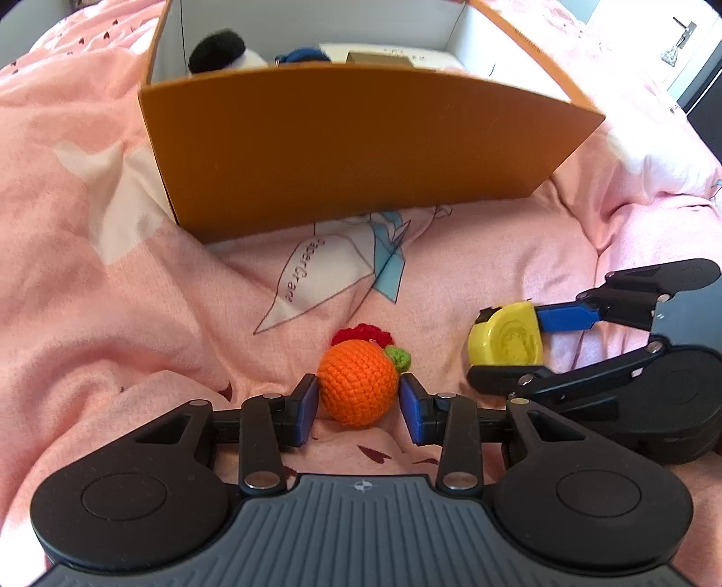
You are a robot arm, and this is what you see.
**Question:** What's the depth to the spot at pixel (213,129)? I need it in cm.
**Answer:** That's 10.9 cm.

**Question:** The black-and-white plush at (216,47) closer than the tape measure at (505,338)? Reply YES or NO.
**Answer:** YES

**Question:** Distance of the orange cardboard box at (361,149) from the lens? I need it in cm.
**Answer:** 15.0 cm from the camera.

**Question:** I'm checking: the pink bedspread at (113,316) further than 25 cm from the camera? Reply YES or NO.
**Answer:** NO

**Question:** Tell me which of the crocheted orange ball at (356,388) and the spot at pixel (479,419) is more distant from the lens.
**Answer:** The crocheted orange ball at (356,388) is further.

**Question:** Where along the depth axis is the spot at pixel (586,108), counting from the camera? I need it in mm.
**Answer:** 156 mm.

